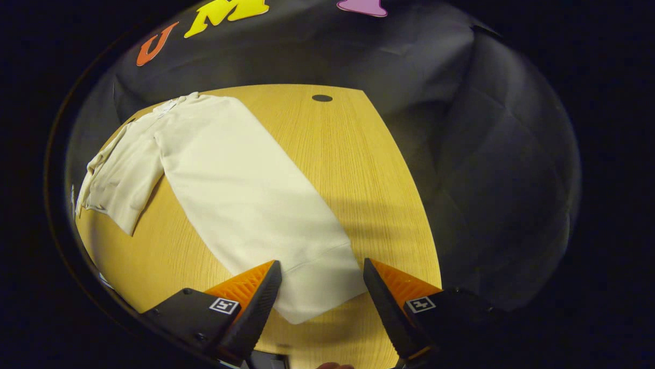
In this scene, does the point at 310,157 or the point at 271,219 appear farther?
the point at 310,157

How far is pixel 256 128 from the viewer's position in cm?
27.4

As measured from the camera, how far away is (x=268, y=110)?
325 mm

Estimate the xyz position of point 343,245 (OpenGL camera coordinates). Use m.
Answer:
(0.016, -0.069, -0.163)

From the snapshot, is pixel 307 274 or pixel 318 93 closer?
pixel 307 274

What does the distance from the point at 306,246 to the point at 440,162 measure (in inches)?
22.62

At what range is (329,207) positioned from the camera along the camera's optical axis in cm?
19.1

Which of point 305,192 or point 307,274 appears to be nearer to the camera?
point 307,274

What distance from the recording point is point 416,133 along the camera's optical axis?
0.591 meters

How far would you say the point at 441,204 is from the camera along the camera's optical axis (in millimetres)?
506

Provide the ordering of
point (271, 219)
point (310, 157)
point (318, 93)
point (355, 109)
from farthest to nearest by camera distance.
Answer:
point (318, 93) > point (355, 109) > point (310, 157) > point (271, 219)

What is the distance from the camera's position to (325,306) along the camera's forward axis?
12.0 centimetres

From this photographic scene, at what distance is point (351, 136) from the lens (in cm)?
29.1

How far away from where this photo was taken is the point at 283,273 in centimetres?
13.6

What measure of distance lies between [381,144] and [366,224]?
0.174 metres

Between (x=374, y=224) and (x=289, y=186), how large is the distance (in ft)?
0.363

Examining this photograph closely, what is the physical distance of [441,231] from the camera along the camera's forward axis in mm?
495

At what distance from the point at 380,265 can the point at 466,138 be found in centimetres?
53.5

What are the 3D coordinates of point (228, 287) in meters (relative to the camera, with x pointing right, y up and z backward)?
(-0.067, -0.079, -0.083)

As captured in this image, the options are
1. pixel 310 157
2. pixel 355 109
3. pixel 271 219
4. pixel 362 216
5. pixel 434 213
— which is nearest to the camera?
pixel 271 219

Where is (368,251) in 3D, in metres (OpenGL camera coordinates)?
(0.043, -0.078, -0.163)

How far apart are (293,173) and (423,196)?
564 mm

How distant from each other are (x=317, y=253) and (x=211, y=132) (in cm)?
29.6
